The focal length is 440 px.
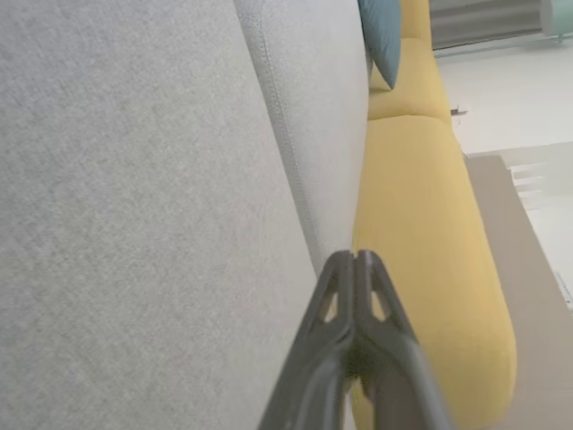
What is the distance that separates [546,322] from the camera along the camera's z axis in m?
1.094

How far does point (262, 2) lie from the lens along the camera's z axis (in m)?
0.606

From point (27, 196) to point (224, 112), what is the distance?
0.567 feet

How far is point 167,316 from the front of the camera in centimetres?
23.0

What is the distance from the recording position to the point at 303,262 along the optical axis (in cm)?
48.1

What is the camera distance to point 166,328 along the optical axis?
0.748 ft

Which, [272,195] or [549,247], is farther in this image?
[549,247]

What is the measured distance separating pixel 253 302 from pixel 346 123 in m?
0.695

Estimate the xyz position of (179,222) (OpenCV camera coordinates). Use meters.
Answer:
(-0.057, 0.004, 0.249)

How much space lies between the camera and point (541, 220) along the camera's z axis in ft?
6.082

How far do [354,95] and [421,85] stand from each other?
2.859 feet

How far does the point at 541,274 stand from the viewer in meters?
1.243

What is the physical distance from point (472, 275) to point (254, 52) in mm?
631

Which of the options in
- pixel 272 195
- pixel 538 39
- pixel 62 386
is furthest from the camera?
pixel 538 39

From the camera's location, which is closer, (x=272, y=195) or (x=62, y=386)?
(x=62, y=386)

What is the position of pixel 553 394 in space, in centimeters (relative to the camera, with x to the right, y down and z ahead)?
(61.2, 41.5, 92.4)

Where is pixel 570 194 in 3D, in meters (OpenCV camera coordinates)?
(1.360, -0.103, 1.946)

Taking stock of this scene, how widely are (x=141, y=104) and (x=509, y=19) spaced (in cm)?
393.5

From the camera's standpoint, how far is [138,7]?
0.783 ft

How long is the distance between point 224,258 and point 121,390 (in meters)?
0.109

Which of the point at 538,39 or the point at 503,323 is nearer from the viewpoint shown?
the point at 503,323

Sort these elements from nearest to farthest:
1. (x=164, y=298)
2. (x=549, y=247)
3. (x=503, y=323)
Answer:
(x=164, y=298) → (x=503, y=323) → (x=549, y=247)

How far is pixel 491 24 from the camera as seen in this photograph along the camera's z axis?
3399 millimetres
